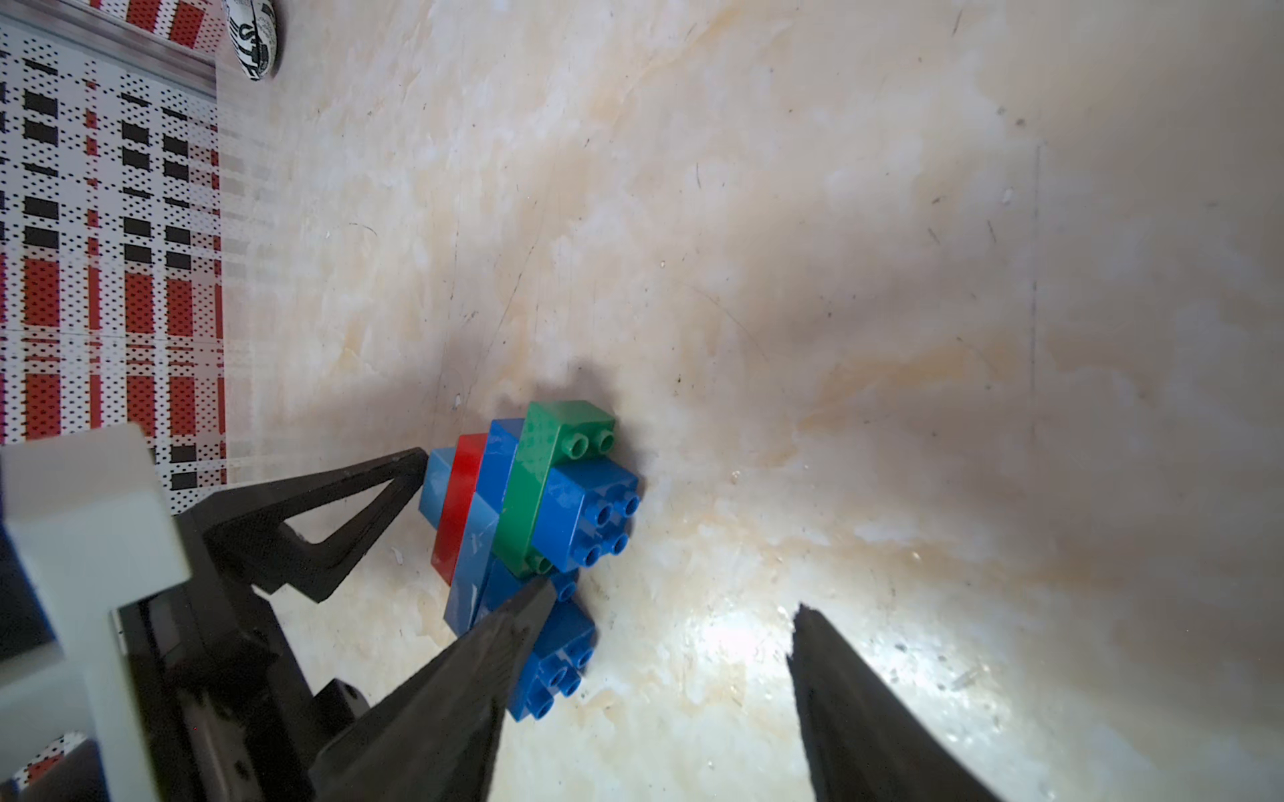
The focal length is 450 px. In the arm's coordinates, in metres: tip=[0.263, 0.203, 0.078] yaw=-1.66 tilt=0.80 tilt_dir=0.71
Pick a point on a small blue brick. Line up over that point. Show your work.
Small blue brick: at (590, 502)
Where the gripper would land: (772, 567)
Error right in the image ≈ -0.057 m
Error up in the image ≈ 0.018 m
Image right, in the arm's axes = (cos(yaw), sin(yaw)) = (cos(-1.66), sin(-1.66)) = (-0.089, -0.996)
Image up, in the arm's axes = (-sin(yaw), cos(yaw)) = (0.996, -0.089)
Move = error right × image right + error up × image up = -0.057 × (-0.089, -0.996) + 0.018 × (0.996, -0.089) = (0.023, 0.055) m
Target = tip + move = (0.263, 0.203) + (0.023, 0.055) = (0.286, 0.258) m
Distance to move = √(0.023² + 0.055²) = 0.060 m
Already lined up (within 0.02 m)? 0.060 ≥ 0.02, so no
